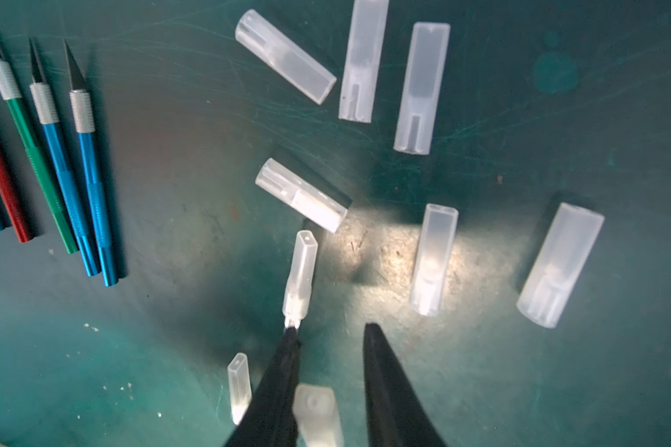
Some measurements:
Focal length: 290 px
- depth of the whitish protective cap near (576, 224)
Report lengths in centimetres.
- Approx. 9.9 centimetres
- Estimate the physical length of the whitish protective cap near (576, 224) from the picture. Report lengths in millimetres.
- Approx. 41 millimetres
